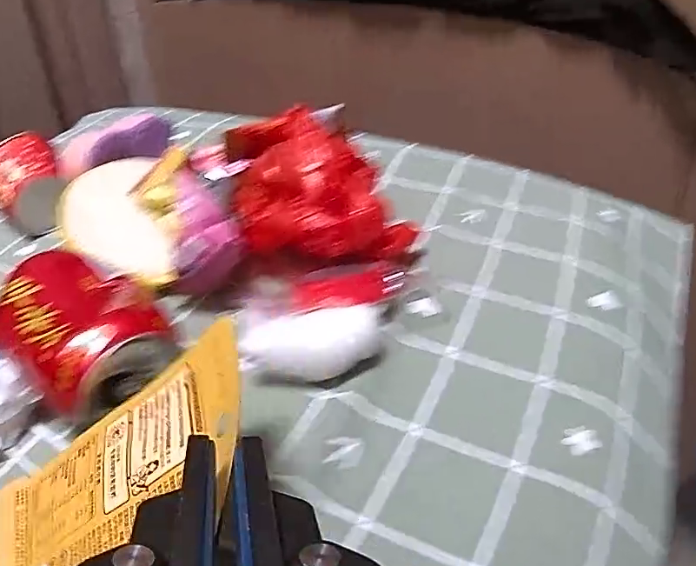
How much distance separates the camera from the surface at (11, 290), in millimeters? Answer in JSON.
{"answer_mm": 218}
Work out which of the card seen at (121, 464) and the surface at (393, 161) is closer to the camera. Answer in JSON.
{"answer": "card seen at (121, 464)"}
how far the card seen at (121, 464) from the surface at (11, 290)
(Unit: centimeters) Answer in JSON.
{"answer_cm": 13.5}
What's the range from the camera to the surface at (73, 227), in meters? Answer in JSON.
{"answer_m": 0.289}
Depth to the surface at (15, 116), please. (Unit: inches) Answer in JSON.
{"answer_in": 31.1}
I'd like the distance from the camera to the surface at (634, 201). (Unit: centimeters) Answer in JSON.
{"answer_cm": 51.3}
